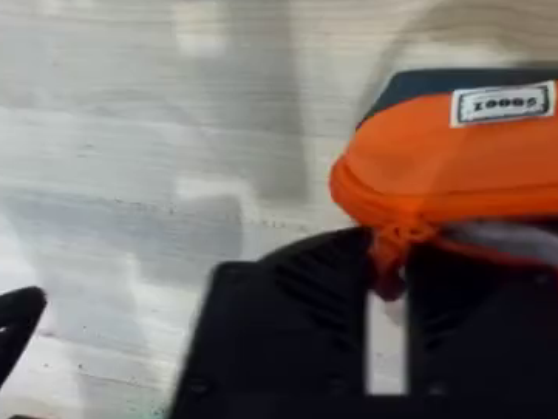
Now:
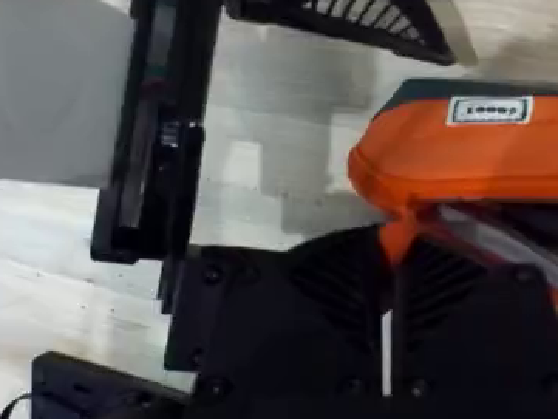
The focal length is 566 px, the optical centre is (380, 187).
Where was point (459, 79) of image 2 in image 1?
[461, 68]
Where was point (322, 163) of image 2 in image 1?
[304, 182]
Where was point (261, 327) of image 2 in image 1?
on the gripper
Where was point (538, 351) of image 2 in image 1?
on the gripper
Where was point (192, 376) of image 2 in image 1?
out of view
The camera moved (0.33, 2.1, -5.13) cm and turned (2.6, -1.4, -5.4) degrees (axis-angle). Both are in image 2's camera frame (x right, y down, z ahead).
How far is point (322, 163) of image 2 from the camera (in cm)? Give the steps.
In image 1: (304, 182)
Lens distortion: small
Without the rotation = (304, 182) rotated by (-2.6, 1.4, 5.4) degrees = (318, 201)
Parallax in y = 201 − 163 = 38 px
Pixels from centre = 201 − 187 = 14 px
Depth = (focal length × move down − pixels from centre × move ahead) ÷ parallax = (566 × 2.1 − 14 × (-5.13)) ÷ 38 = (1188.6 − (-71.82)) ÷ 38 = 1260.42 ÷ 38 = 33.2 cm
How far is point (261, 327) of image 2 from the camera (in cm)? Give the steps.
In image 1: it moves with the camera, so can't triangulate
Estimated depth ≈ 13.0 cm
